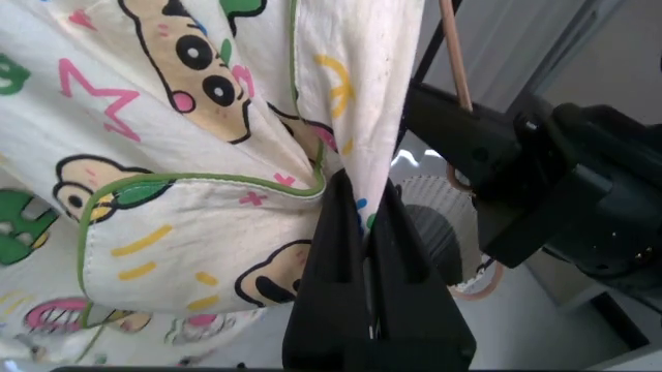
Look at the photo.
Question: How far does the spot at pixel x=448, y=192 lie from the point of view of this shot? (Unit: metres) Answer in a sentence.
Answer: By my estimate, the spot at pixel x=448, y=192 is 1.21 m from the camera.

Question: I want to know how far the spot at pixel x=494, y=68 is from the camera. (Unit: metres) Answer in a sentence.
Answer: The distance from the camera to the spot at pixel x=494, y=68 is 1.61 m.

Question: The spot at pixel x=615, y=50 is how far from the camera? (Unit: metres) Answer in a sentence.
Answer: The estimated depth of the spot at pixel x=615, y=50 from the camera is 1.31 m.

Question: please estimate depth for the spot at pixel x=492, y=16
(Unit: metres) Answer in a sentence.
Answer: From where the picture was taken, the spot at pixel x=492, y=16 is about 1.40 m away.

Question: What's the depth to the spot at pixel x=411, y=200? (Unit: metres) Answer in a sentence.
Answer: The picture puts the spot at pixel x=411, y=200 at a depth of 1.23 m.

Question: What is the direct line distance between the spot at pixel x=494, y=68 and the spot at pixel x=492, y=16? (Unit: metres) Answer in a sentence.
Answer: The real-world distance between the spot at pixel x=494, y=68 and the spot at pixel x=492, y=16 is approximately 0.28 m.

